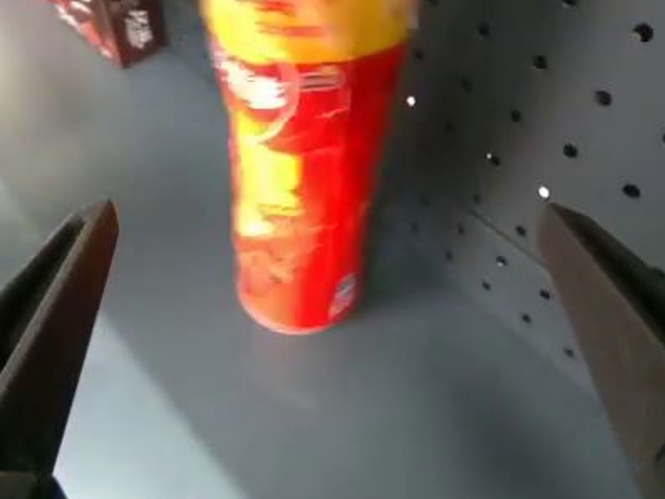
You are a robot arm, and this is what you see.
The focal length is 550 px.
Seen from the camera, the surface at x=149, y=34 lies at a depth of 39.7 cm.
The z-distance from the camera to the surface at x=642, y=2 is 17.7 cm.
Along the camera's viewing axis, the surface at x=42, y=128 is 35.7 cm out.
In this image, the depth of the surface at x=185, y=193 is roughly 33.8 cm.
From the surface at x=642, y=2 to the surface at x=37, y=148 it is 34.0 cm.
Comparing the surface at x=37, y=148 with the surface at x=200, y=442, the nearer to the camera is the surface at x=200, y=442.
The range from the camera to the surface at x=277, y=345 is 29.0 cm.
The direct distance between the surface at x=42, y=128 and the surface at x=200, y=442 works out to 24.2 cm.
